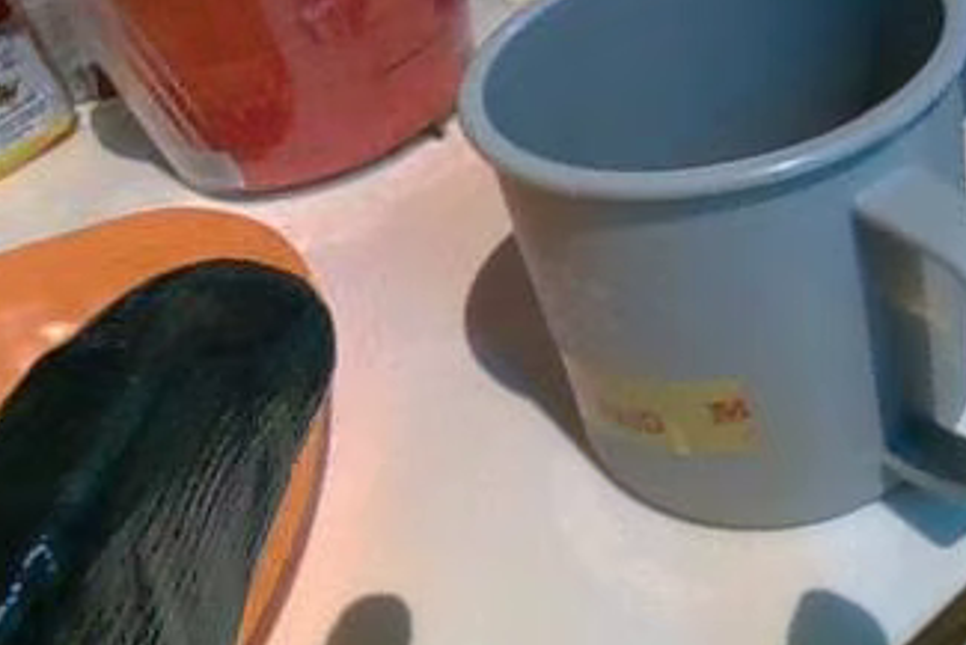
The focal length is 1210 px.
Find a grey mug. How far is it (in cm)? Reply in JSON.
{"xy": [809, 227], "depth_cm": 17.1}
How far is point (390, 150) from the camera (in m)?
0.345
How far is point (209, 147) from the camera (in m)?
0.339
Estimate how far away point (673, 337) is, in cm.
18.4
